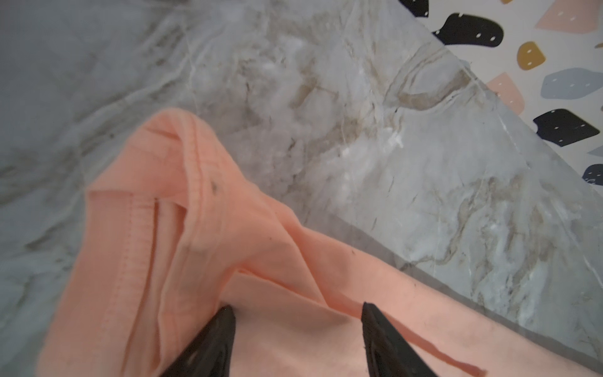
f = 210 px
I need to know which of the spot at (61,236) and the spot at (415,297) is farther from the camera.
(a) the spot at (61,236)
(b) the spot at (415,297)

b

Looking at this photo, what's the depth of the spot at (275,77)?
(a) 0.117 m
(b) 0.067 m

a

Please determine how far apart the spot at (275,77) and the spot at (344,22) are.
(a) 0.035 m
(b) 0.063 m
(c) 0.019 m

b

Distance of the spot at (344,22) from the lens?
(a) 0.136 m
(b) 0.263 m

a

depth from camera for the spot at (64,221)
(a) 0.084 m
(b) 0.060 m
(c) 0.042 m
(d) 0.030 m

a

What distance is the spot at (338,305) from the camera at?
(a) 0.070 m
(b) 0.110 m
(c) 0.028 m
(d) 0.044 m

b

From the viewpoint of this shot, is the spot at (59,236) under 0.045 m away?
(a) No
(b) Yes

a

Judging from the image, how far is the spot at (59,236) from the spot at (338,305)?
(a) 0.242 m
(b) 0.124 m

b

